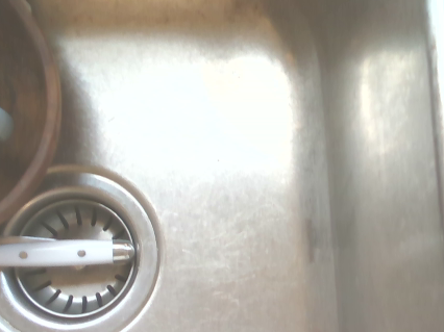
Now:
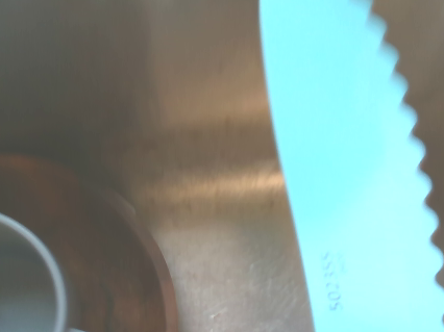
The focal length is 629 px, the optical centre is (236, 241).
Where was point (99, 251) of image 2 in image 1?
[2, 47]
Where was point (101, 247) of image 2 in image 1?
[3, 43]
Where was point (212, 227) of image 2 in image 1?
[111, 38]
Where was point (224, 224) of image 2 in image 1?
[123, 35]
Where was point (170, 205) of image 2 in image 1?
[74, 15]
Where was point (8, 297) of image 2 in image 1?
out of view
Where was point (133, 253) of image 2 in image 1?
[27, 45]
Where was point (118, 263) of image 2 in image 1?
[18, 59]
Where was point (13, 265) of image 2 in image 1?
out of view
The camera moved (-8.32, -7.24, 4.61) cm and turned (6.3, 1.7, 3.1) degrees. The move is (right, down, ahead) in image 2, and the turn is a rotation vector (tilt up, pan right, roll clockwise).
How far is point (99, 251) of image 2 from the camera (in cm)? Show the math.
Same point in image 1: (2, 47)
Lens distortion: small
Without the rotation = (2, 47) rotated by (-6.3, -1.7, -3.1) degrees = (-21, 132)
Shift in x = -21 - 99 = -120 px
Pixels from centre = -21 - 236 = -257 px
Depth = (focal length * move right - pixels from centre * move ahead) / shift = (629 * (-8.32) - (-257) * 4.61) / (-120) = (-5233.28 - (-1184.77)) / (-120) = -4048.51 / (-120) = 33.7 cm
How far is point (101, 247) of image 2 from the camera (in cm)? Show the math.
Same point in image 1: (3, 43)
Lens distortion: small
Without the rotation = (3, 43) rotated by (-6.3, -1.7, -3.1) degrees = (-20, 128)
Shift in x = -20 - 101 = -121 px
Pixels from centre = -20 - 236 = -256 px
Depth = (focal length * move right - pixels from centre * move ahead) / shift = (629 * (-8.32) - (-256) * 4.61) / (-121) = (-5233.28 - (-1180.16)) / (-121) = -4053.12 / (-121) = 33.5 cm
